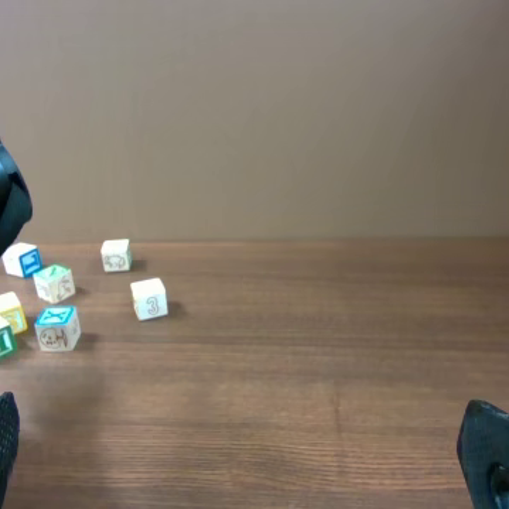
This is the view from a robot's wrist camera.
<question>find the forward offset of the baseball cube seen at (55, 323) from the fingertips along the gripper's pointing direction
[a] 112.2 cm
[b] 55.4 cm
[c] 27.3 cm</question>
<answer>c</answer>
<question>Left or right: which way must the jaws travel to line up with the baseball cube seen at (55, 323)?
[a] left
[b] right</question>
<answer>a</answer>
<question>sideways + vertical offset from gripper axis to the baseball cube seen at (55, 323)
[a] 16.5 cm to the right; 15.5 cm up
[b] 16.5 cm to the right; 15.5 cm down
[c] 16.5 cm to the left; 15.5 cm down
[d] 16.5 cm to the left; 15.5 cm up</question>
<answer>c</answer>
